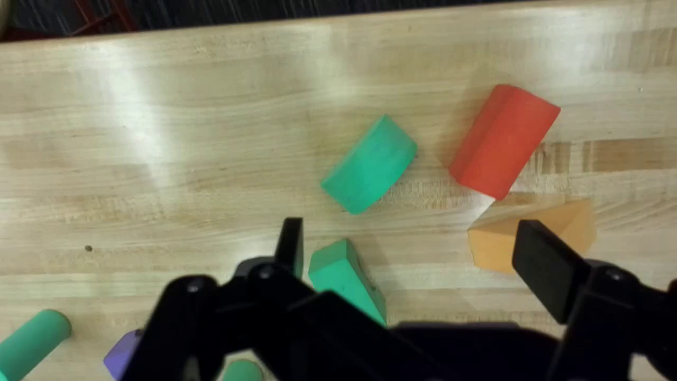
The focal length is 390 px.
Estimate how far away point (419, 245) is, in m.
0.347
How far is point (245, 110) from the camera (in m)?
0.315
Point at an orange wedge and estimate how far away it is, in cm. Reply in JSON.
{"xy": [494, 245], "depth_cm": 32.4}
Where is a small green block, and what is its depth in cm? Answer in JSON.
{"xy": [344, 275], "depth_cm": 31.8}
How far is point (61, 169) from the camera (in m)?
0.342
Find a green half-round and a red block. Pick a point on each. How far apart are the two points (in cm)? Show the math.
Green half-round: pixel (370, 166), depth ≈ 28.3 cm
Red block: pixel (504, 140), depth ≈ 27.3 cm
Gap in the image plane ≈ 9.5 cm
Depth gap = 28.3 − 27.3 = 1.0 cm
Distance = √(gap in the image plane² + depth gap²) = √(9.5² + 1.0²) = 9.6 cm
